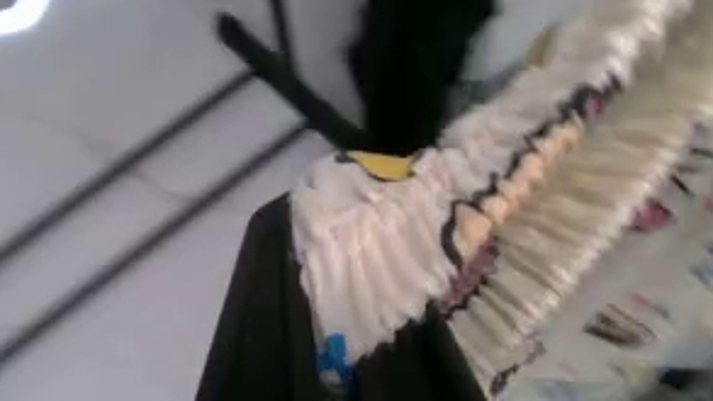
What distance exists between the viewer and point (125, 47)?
1340mm

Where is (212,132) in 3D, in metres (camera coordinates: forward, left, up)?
(1.248, 0.230, 0.107)

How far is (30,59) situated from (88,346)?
55.6 centimetres

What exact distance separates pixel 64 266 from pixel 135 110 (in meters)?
0.294

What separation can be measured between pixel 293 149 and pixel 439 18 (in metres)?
0.526

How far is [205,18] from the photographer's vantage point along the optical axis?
1.365m

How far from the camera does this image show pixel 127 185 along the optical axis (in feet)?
3.943

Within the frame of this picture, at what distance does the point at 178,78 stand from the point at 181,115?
0.254 feet

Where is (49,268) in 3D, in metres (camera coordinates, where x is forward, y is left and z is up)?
(1.130, 0.457, -0.101)

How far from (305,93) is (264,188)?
0.164 meters

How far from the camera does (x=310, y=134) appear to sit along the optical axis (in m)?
1.234

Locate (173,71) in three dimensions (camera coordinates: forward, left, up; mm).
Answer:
(1312, 307, 216)

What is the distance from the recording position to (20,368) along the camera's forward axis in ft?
3.448

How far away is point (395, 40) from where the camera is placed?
730 mm

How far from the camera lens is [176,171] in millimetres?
1213

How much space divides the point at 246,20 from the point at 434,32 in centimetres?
69.1

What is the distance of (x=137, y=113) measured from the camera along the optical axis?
1.275 metres

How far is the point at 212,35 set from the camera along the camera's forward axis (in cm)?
134.6
